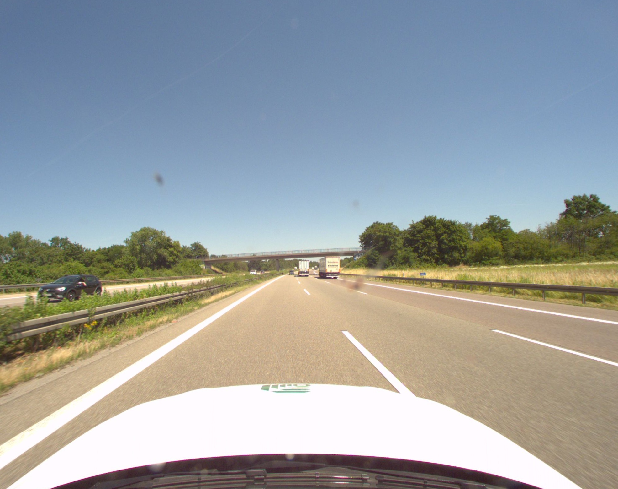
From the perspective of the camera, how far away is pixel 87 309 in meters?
6.75

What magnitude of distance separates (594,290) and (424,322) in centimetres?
936

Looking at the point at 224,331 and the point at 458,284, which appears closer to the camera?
the point at 224,331

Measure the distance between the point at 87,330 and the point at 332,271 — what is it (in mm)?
48512

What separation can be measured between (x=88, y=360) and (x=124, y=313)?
150 inches

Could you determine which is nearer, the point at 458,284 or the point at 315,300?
the point at 315,300

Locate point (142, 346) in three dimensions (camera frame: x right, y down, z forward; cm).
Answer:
(-344, 206, 580)

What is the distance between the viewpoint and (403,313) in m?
10.6

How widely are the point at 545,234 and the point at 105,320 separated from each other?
101005 millimetres

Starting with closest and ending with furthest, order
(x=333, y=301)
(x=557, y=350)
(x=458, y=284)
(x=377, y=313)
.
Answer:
(x=557, y=350)
(x=377, y=313)
(x=333, y=301)
(x=458, y=284)

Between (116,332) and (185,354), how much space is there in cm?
302

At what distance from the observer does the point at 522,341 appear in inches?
261

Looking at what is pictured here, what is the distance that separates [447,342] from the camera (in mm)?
6432

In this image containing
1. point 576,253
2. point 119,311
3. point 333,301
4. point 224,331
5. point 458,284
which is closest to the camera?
point 224,331

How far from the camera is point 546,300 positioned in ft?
48.9

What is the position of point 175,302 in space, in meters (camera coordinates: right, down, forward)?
(-6.08, 2.57, 13.09)

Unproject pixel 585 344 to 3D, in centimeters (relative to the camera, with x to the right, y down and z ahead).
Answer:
(541, 196, 641)

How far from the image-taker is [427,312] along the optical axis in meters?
10.9

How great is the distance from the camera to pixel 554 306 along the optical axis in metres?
12.9

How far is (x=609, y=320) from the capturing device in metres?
9.67

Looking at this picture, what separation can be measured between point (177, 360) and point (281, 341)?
7.29ft

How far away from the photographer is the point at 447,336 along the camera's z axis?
7.05 meters
